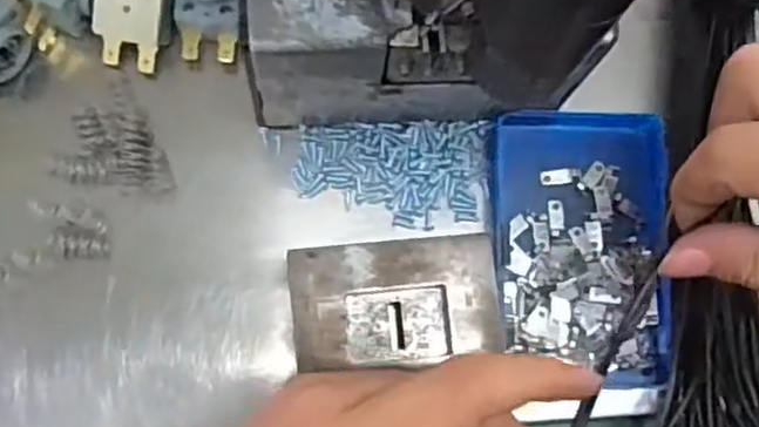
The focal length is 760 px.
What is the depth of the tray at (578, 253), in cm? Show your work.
Edges: (616, 115), (619, 391)
True size ≈ 11.5 cm
Apparent size = √((619 - 616)² + (391 - 115)²) = 276 px
Depth = focal length × true size / apparent size = 760 × 11.5 / 276 = 31.7 cm
